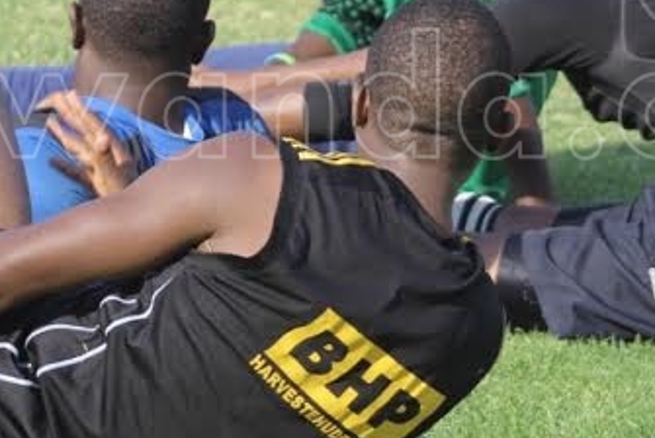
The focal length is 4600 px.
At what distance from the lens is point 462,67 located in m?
9.13

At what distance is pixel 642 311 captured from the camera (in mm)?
12612

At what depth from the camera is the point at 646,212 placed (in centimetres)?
1289

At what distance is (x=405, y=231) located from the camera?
859cm

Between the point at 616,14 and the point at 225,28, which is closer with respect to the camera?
the point at 616,14

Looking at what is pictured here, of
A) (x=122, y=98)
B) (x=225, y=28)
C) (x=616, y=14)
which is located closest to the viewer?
(x=122, y=98)

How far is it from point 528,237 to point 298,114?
1.12m

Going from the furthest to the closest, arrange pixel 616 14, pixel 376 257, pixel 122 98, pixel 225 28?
1. pixel 225 28
2. pixel 616 14
3. pixel 122 98
4. pixel 376 257

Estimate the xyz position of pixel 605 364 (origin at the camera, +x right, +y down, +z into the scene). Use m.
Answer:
(0.74, 0.39, 12.28)

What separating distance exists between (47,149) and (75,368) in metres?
1.23

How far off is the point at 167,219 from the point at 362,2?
303 inches

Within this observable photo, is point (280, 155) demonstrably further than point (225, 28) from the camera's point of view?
No

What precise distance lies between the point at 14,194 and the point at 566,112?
899 cm

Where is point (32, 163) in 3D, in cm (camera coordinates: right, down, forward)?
(-65, -12, 1011)

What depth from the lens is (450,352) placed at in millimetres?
8678

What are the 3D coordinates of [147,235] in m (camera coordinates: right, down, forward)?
(-0.33, 0.03, 8.51)

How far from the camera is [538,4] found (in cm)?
1255

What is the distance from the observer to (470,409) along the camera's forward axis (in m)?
11.2

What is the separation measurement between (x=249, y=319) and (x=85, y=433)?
540mm

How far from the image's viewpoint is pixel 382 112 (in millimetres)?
9212

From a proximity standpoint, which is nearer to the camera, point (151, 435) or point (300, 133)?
point (151, 435)

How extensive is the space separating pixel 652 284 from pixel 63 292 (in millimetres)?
3542

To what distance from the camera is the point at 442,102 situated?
907cm
